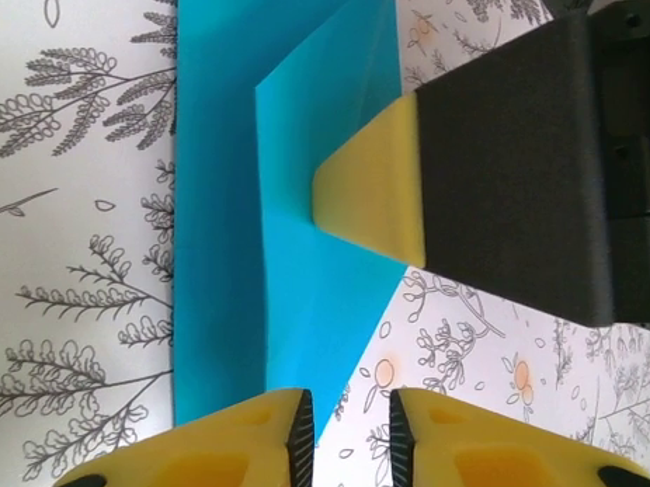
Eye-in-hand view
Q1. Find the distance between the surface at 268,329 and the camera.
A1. I'd estimate 141 mm.

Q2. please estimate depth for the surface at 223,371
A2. Its depth is about 136 mm.

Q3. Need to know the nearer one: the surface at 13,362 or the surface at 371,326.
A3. The surface at 13,362 is in front.

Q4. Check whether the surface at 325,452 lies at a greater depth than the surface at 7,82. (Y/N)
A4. Y

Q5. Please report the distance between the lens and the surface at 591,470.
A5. Roughly 64 mm.

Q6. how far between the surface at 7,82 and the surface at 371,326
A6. Looks like 118 mm.

